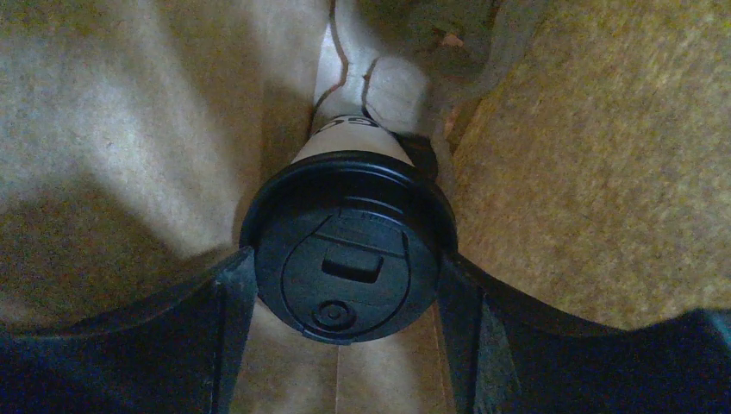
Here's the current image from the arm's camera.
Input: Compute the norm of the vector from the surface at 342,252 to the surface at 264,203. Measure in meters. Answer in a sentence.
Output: The surface at 342,252 and the surface at 264,203 are 0.033 m apart.
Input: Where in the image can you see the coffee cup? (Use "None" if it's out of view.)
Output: 348,240
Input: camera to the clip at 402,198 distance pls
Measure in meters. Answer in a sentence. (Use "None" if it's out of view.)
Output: None
